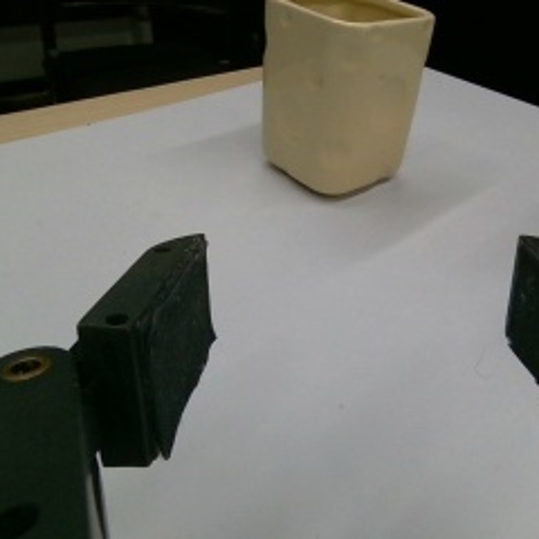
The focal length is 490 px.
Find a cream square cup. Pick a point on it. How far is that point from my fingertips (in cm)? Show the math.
Where the fingertips would meet: at (371, 278), depth ~ 11.2 cm
Cream square cup: at (346, 46), depth ~ 25.6 cm
Ahead = object depth - fingertip depth = 25.6 - 11.2 = 14.4 cm
Right of the fingertips ~ 0.0 cm
Down from the fingertips ~ -12.0 cm
Total distance = sqrt(ahead**2 + right**2 + down**2) = sqrt(14.4**2 + 0.0**2 + (-12.0)**2) = 18.7 cm
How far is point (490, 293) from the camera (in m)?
0.266
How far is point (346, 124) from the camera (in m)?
0.284
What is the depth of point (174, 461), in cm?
17.3
